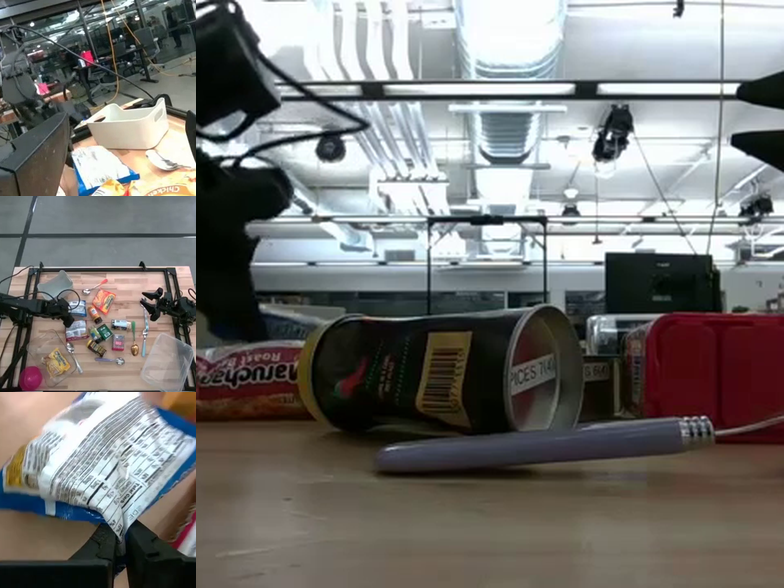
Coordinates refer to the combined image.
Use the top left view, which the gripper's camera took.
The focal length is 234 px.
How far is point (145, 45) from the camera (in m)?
4.889
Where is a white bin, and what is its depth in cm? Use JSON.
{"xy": [126, 123], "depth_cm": 54.8}
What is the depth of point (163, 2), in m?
5.083
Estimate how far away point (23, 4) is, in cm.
414.7
